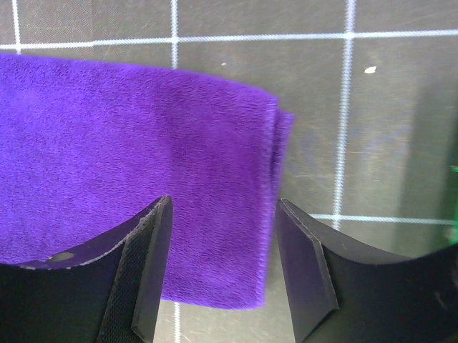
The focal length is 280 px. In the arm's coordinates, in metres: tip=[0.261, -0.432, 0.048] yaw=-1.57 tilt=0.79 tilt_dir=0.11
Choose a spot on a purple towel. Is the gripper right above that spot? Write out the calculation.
Purple towel: pixel (101, 138)
Spot straight below the gripper: (226, 201)
Offset right in the image ~ -0.079 m
Offset up in the image ~ 0.037 m
Image right, in the arm's axes = (cos(yaw), sin(yaw)) = (cos(-1.57), sin(-1.57)) = (0.001, -1.000)
Image up, in the arm's axes = (-sin(yaw), cos(yaw)) = (1.000, 0.001)
Move = offset right * image right + offset up * image up = -0.079 * (0.001, -1.000) + 0.037 * (1.000, 0.001) = (0.037, 0.079) m
New position = tip + move = (0.261, -0.432) + (0.037, 0.079) = (0.298, -0.353) m
Length of the move = sqrt(0.037**2 + 0.079**2) = 0.087 m
Lined up (within 0.02 m)? 0.087 >= 0.02, so no
